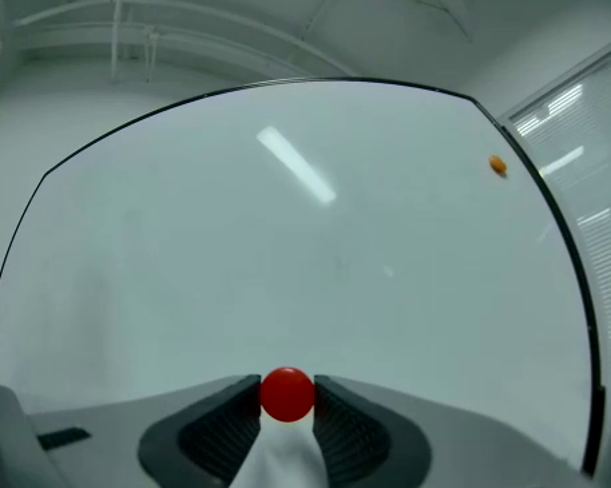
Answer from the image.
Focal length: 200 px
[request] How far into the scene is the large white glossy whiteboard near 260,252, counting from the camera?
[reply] Around 16.8 cm.
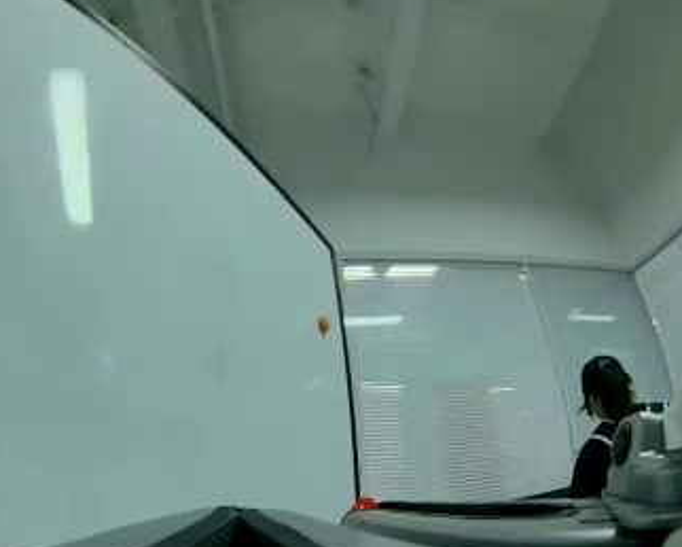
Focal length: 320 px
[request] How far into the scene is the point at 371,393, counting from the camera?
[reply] Around 164.2 cm.
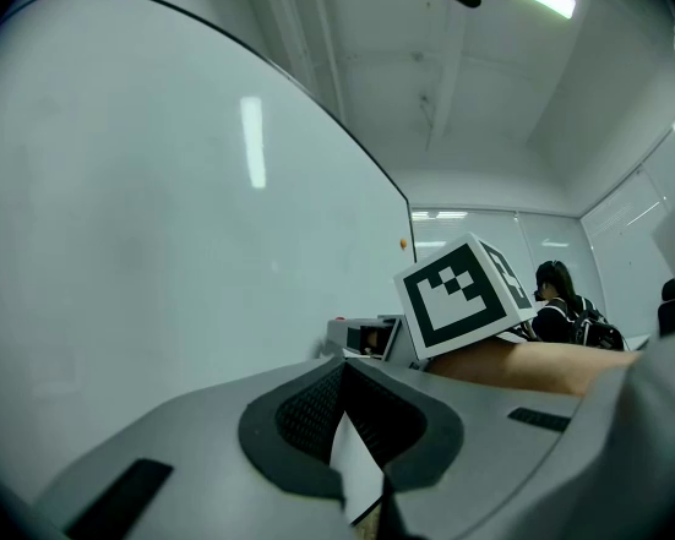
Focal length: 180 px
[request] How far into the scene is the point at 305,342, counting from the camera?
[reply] Around 21.5 cm.
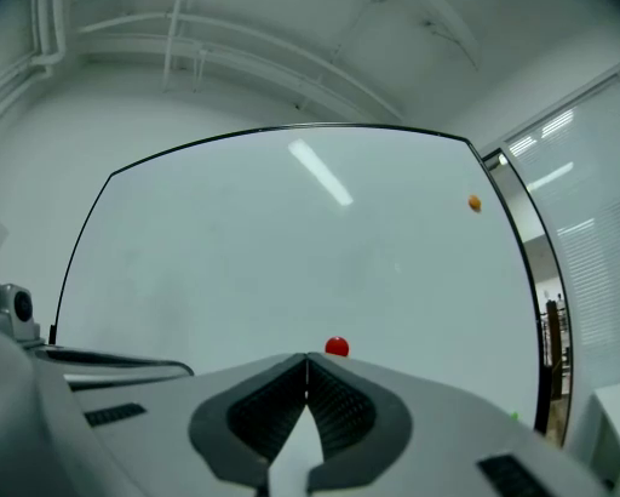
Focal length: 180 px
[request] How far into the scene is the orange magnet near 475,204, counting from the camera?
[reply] Around 28.6 cm.
